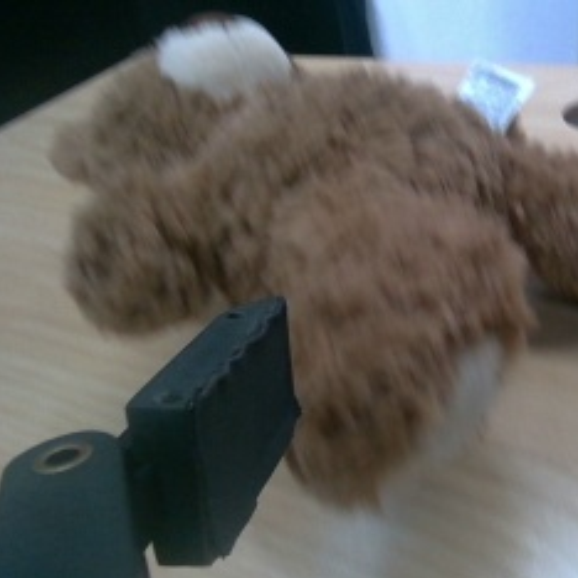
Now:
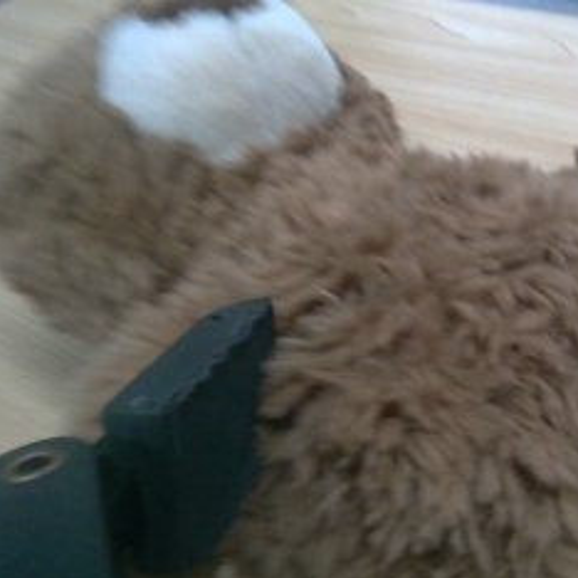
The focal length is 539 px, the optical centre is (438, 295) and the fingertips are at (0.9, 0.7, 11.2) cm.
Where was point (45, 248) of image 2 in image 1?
[127, 150]
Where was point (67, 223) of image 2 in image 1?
[139, 134]
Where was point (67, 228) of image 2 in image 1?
[140, 137]
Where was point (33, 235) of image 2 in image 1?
[121, 144]
